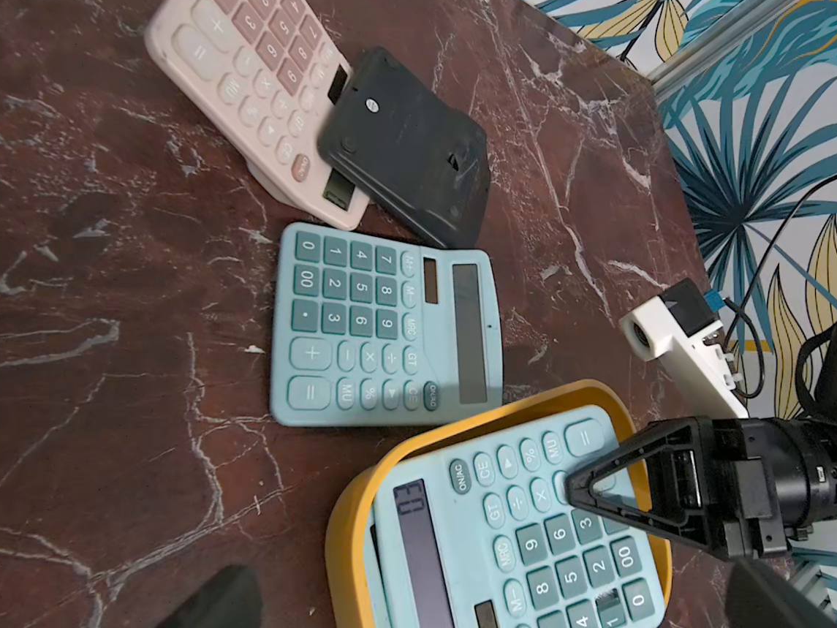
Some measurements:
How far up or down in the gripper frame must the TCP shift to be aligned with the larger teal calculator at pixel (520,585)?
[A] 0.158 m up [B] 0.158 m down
B
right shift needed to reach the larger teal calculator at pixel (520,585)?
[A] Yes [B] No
A
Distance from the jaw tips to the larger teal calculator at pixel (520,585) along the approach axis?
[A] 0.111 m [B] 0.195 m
A
